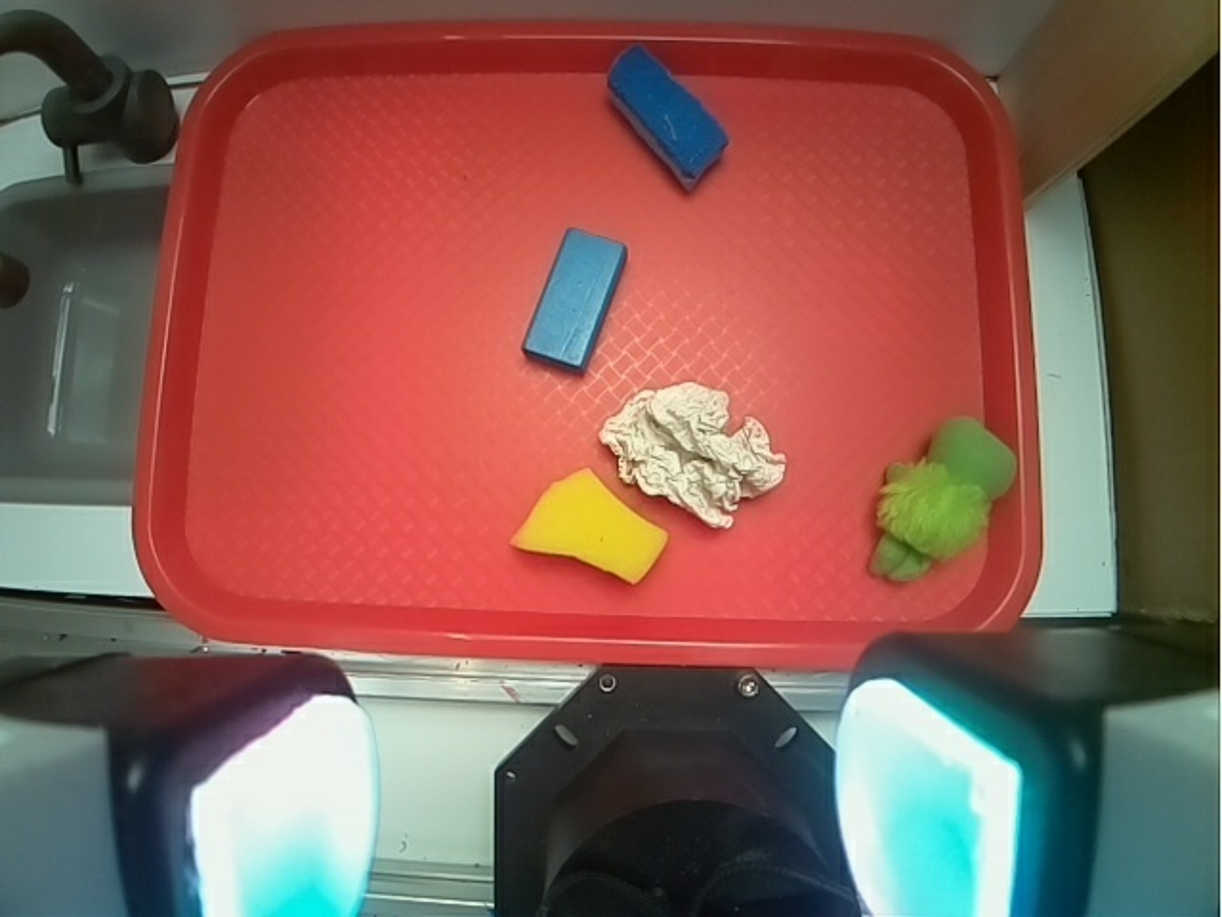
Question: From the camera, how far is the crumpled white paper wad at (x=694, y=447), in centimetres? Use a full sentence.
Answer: The distance between the lens and the crumpled white paper wad at (x=694, y=447) is 25.8cm.

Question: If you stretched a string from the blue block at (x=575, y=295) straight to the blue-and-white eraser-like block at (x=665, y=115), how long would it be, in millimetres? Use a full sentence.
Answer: From the blue block at (x=575, y=295) to the blue-and-white eraser-like block at (x=665, y=115) it is 97mm.

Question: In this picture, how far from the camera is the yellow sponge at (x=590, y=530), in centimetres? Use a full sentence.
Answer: The yellow sponge at (x=590, y=530) has a depth from the camera of 25.7cm.

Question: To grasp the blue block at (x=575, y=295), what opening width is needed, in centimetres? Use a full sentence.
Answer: The span of the blue block at (x=575, y=295) from edge to edge is 2.9cm.

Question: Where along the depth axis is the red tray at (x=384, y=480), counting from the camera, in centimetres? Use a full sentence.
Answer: The red tray at (x=384, y=480) lies at roughly 29.0cm from the camera.

